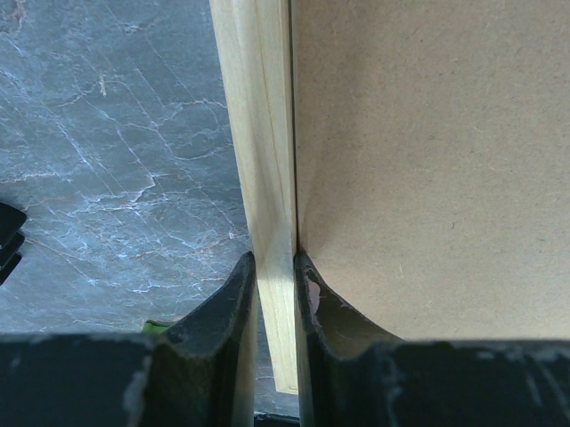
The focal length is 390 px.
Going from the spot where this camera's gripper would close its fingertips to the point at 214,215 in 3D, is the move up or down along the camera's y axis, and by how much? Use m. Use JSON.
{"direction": "up", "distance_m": 0.018}

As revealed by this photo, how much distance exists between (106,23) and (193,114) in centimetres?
3.2

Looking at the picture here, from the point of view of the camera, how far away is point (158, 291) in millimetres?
202

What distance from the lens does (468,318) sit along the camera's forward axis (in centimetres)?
17.3

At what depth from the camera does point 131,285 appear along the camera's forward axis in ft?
0.663

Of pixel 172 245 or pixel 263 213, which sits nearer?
pixel 263 213

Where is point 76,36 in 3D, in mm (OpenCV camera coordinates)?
(-58, -49, 105)

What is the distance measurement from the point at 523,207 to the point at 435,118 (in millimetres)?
46

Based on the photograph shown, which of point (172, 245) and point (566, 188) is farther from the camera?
point (172, 245)

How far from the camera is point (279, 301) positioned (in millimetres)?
160

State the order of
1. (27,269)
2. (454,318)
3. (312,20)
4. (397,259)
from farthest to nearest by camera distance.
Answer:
(27,269) > (454,318) > (397,259) > (312,20)

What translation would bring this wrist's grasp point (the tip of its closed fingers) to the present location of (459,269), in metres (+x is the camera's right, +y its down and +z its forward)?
(0.071, 0.003, 0.001)

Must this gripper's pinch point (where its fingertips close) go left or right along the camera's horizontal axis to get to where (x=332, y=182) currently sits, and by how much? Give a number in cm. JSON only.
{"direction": "right", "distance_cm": 1.9}

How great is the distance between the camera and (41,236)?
181mm

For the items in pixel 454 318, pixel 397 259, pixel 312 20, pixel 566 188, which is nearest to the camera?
pixel 312 20

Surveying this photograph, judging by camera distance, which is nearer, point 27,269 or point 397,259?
point 397,259

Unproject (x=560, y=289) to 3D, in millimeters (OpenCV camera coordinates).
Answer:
(107, 30, 149)

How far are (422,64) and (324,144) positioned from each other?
3.5 cm

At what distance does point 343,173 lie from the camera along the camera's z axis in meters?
0.125

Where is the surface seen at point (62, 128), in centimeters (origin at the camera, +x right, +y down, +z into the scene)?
(-7.6, -2.9, 13.0)

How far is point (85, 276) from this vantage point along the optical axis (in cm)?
20.3

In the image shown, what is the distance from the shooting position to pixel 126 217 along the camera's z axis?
0.160 m

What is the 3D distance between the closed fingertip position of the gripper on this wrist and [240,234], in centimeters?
2.0

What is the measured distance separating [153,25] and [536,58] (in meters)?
0.095

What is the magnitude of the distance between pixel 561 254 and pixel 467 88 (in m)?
0.078

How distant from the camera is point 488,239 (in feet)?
0.445

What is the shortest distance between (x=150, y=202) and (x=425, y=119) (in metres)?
0.104
